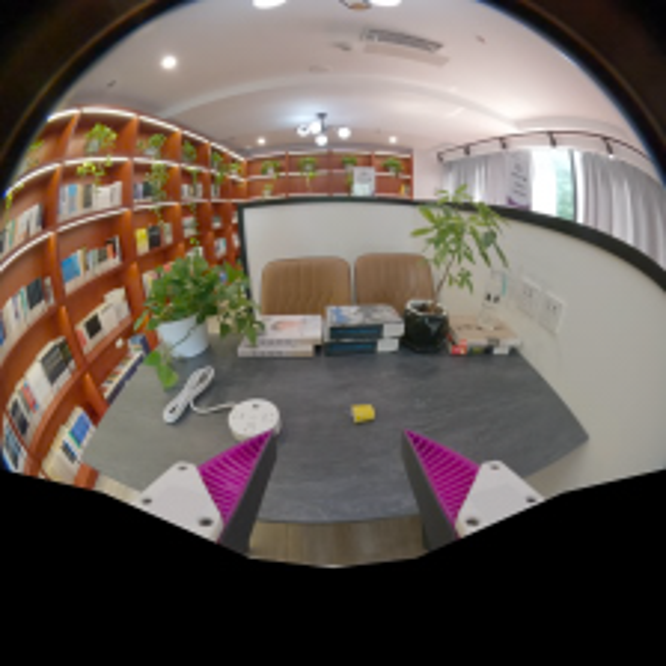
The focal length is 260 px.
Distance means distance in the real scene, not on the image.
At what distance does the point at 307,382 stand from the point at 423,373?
287mm

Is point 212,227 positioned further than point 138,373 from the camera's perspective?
Yes

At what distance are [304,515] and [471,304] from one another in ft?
3.385

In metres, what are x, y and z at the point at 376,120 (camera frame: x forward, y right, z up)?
(2.511, 0.556, 2.778)

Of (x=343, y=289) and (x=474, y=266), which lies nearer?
(x=474, y=266)

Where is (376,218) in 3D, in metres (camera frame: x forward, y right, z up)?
(1.585, 0.279, 0.747)

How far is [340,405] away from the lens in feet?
1.735

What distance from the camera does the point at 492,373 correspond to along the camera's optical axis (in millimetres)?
595

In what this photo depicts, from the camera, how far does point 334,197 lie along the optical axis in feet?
4.969

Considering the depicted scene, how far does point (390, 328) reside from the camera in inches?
27.04

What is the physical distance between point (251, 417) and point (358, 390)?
0.241 meters

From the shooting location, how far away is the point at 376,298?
1.258 meters

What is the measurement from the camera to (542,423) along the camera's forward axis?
1.343ft

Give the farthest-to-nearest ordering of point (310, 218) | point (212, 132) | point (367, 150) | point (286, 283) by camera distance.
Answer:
point (367, 150) → point (212, 132) → point (310, 218) → point (286, 283)

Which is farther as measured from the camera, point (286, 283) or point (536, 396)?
point (286, 283)

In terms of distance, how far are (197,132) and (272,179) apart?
2.276 m

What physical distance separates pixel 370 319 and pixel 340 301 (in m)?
0.490

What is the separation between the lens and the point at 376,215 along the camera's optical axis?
157.5cm

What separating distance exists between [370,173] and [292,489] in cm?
178.0

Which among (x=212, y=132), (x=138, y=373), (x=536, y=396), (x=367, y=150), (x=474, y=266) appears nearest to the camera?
(x=536, y=396)

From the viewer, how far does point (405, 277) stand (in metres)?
1.274

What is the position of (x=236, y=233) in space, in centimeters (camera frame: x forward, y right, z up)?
(411.6, -170.8, 173.4)

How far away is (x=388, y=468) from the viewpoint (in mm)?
386
